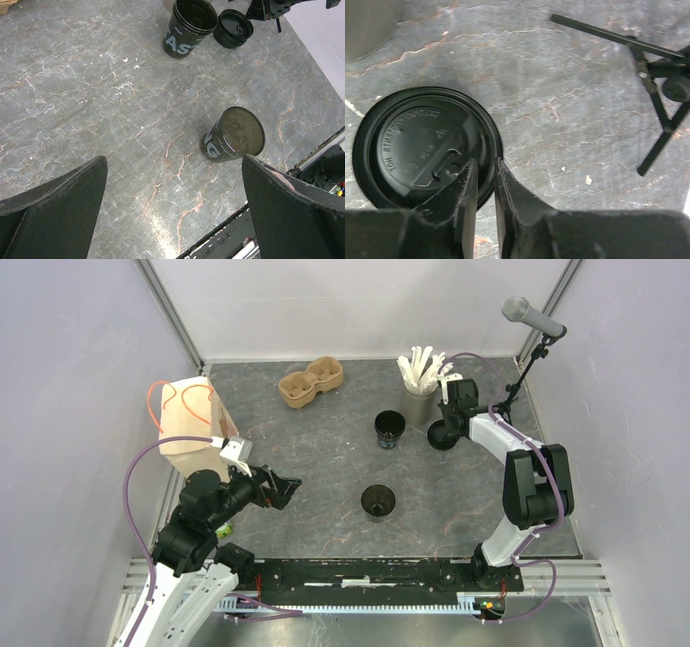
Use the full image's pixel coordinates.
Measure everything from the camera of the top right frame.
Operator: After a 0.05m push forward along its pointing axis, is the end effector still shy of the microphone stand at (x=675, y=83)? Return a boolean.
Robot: true
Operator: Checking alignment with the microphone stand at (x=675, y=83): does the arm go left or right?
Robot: right
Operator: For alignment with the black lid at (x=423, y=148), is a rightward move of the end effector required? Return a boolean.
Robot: false
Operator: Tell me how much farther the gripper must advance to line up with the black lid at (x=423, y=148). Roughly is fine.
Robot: 2cm
